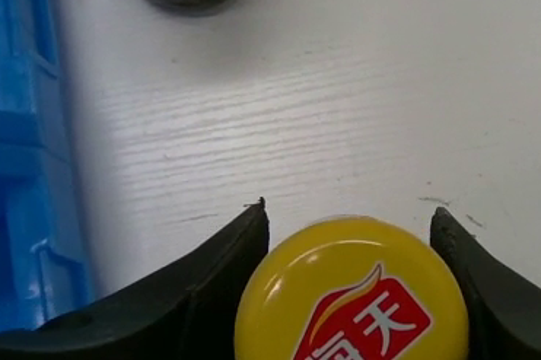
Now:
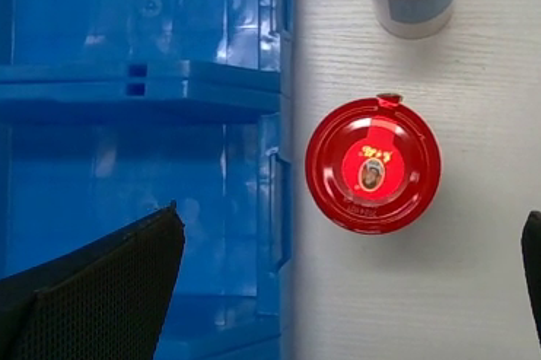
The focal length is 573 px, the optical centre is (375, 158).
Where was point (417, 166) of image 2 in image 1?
out of view
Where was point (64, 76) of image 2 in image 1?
out of view
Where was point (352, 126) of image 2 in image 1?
out of view
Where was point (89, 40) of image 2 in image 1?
out of view
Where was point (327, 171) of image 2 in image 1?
out of view
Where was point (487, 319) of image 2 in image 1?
[363, 115]
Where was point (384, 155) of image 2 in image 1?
out of view
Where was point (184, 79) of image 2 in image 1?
out of view
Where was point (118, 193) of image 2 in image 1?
out of view
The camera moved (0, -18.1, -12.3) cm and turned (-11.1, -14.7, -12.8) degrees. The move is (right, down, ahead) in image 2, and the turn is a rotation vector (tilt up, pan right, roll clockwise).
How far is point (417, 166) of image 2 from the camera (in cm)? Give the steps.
In image 1: out of view, so can't triangulate
Estimated depth: about 27.1 cm
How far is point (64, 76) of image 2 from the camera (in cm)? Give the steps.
In image 1: out of view, so can't triangulate
Estimated depth: about 31.5 cm
